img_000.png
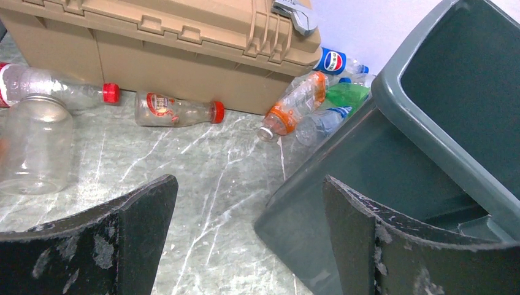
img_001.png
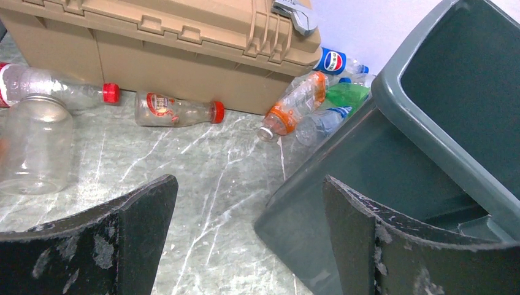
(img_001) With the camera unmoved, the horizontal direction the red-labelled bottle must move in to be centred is right.
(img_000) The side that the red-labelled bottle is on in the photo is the left.
